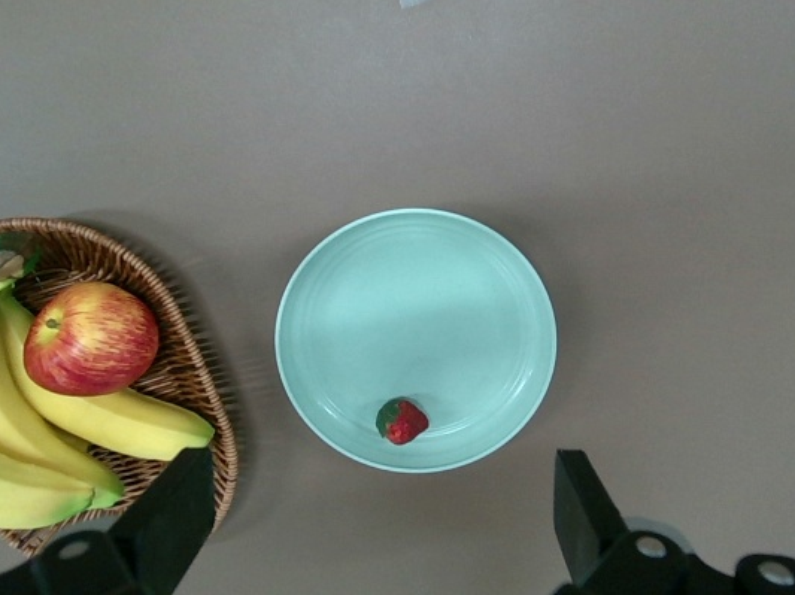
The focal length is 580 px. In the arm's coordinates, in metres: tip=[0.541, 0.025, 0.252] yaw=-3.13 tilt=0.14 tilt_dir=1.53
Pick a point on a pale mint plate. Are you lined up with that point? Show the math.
Pale mint plate: pixel (415, 304)
Going straight down, the gripper lands at: (410, 249)
Offset right in the picture ≈ 0.003 m
Offset up in the picture ≈ -0.042 m
Picture right, in the arm's axes = (cos(yaw), sin(yaw)) = (cos(-3.13), sin(-3.13)) = (-1.000, -0.012)
Picture up, in the arm's axes = (-sin(yaw), cos(yaw)) = (0.012, -1.000)
Move = offset right × picture right + offset up × picture up = 0.003 × (-1.000, -0.012) + (-0.042) × (0.012, -1.000) = (-0.004, 0.042) m
New position = tip + move = (0.541, 0.025) + (-0.004, 0.042) = (0.537, 0.067) m
Distance to move = √((-0.004)² + 0.042²) = 0.042 m
Lined up (within 0.02 m)? 0.042 ≥ 0.02, so no
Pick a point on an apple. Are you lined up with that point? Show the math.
Apple: pixel (91, 345)
Going straight down, the gripper lands at: (410, 249)
Offset right in the picture ≈ -0.194 m
Offset up in the picture ≈ -0.041 m
Picture right, in the arm's axes = (cos(yaw), sin(yaw)) = (cos(-3.13), sin(-3.13)) = (-1.000, -0.012)
Picture up, in the arm's axes = (-sin(yaw), cos(yaw)) = (0.012, -1.000)
Move = offset right × picture right + offset up × picture up = -0.194 × (-1.000, -0.012) + (-0.041) × (0.012, -1.000) = (0.194, 0.043) m
New position = tip + move = (0.541, 0.025) + (0.194, 0.043) = (0.735, 0.068) m
Distance to move = √(0.194² + 0.043²) = 0.199 m
Lined up (within 0.02 m)? 0.199 ≥ 0.02, so no
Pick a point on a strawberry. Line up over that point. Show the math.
Strawberry: pixel (398, 422)
Going straight down, the gripper lands at: (410, 249)
Offset right in the picture ≈ -0.010 m
Offset up in the picture ≈ -0.121 m
Picture right, in the arm's axes = (cos(yaw), sin(yaw)) = (cos(-3.13), sin(-3.13)) = (-1.000, -0.012)
Picture up, in the arm's axes = (-sin(yaw), cos(yaw)) = (0.012, -1.000)
Move = offset right × picture right + offset up × picture up = -0.010 × (-1.000, -0.012) + (-0.121) × (0.012, -1.000) = (0.009, 0.121) m
New position = tip + move = (0.541, 0.025) + (0.009, 0.121) = (0.550, 0.146) m
Distance to move = √(0.009² + 0.121²) = 0.121 m
Lined up before the move (within 0.02 m)? 0.121 ≥ 0.02, so no
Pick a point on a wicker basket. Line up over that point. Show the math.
Wicker basket: pixel (81, 252)
Going straight down, the gripper lands at: (410, 249)
Offset right in the picture ≈ -0.227 m
Offset up in the picture ≈ 0.005 m
Picture right, in the arm's axes = (cos(yaw), sin(yaw)) = (cos(-3.13), sin(-3.13)) = (-1.000, -0.012)
Picture up, in the arm's axes = (-sin(yaw), cos(yaw)) = (0.012, -1.000)
Move = offset right × picture right + offset up × picture up = -0.227 × (-1.000, -0.012) + 0.005 × (0.012, -1.000) = (0.227, -0.002) m
New position = tip + move = (0.541, 0.025) + (0.227, -0.002) = (0.768, 0.023) m
Distance to move = √(0.227² + (-0.002)²) = 0.227 m
Lined up before the move (within 0.02 m)? 0.227 ≥ 0.02, so no
